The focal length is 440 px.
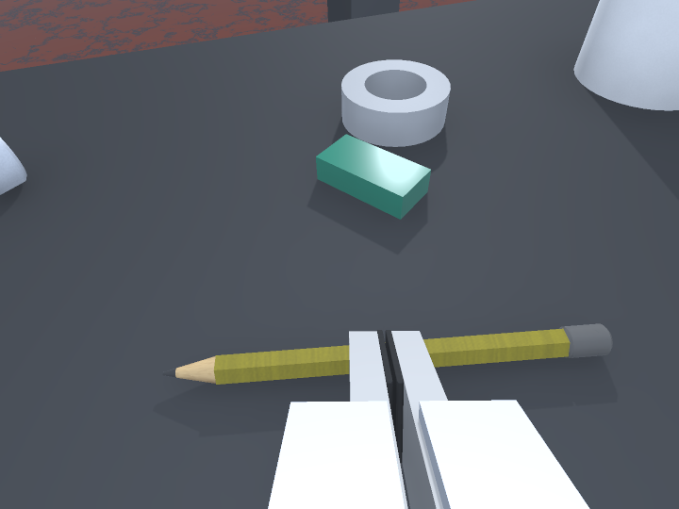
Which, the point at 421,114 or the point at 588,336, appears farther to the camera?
the point at 421,114

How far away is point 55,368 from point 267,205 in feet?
0.33

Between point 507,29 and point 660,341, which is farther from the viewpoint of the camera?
point 507,29

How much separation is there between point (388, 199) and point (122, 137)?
0.494ft

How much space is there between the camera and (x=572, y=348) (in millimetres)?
135

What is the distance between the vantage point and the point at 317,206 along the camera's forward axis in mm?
193

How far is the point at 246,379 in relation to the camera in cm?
13.3

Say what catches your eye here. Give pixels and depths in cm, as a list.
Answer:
- pencil (438, 349): 13.5 cm
- block (373, 175): 18.7 cm

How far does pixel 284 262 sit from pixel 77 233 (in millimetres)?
91

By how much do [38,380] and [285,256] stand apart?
0.09 m

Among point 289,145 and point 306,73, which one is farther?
point 306,73

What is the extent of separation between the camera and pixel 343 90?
0.734ft

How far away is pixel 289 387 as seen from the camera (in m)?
0.14

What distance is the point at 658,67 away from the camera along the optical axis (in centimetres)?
22.4

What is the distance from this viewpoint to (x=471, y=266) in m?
0.17

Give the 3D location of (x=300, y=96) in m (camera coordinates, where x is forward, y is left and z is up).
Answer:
(0.258, 0.023, 0.093)

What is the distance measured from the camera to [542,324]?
150 millimetres

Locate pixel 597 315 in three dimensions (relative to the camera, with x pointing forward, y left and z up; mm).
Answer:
(152, -90, -21)
